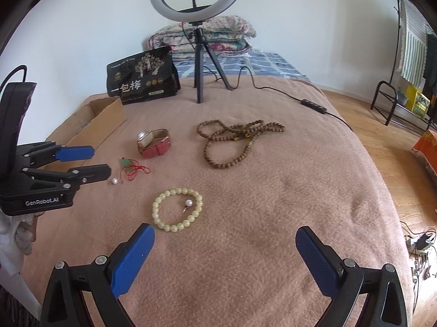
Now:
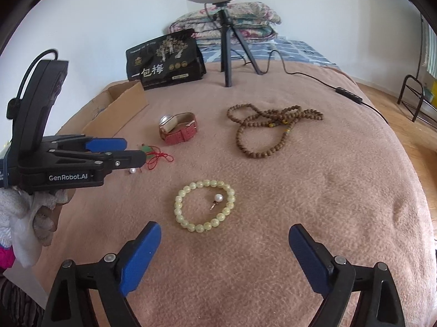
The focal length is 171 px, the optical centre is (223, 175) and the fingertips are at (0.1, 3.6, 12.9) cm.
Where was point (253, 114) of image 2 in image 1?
[220, 129]
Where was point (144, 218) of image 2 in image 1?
[126, 222]
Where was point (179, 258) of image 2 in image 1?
[158, 254]
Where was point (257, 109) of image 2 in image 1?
[223, 125]
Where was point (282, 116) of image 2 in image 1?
[245, 130]
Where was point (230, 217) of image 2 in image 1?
[198, 218]
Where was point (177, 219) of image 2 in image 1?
[155, 222]
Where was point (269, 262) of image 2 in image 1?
[233, 254]
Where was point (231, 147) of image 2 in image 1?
[200, 159]
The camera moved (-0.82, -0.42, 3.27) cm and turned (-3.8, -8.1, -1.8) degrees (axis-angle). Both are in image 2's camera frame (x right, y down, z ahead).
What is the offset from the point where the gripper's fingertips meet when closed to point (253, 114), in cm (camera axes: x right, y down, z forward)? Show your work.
Match in image 1: (220, 129)
Lens distortion: small
Without the rotation = (220, 129) rotated by (3.8, 8.1, 1.8) degrees = (246, 116)
Disparity in x = 246 − 253 = -7 px, too small to triangulate
Depth ≈ 25.4 cm
Right of the camera ≈ 4.7 cm
Down from the camera ≈ -9.5 cm
Offset = (right, down, depth) − fingertips = (4.7, -9.5, 25.4) − (0.1, 3.6, 12.9) = (4.6, -13.1, 12.5) cm
Between the fingers? no
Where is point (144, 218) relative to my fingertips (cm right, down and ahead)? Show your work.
Match in image 1: (126, 222)
Lens distortion: too large to triangulate
Depth ≈ 16.3 cm
Right of the camera ≈ -8.4 cm
Down from the camera ≈ 4.6 cm
Offset = (right, down, depth) − fingertips = (-8.4, 4.6, 16.3) − (0.1, 3.6, 12.9) = (-8.5, 1.0, 3.4) cm
Between the fingers? no
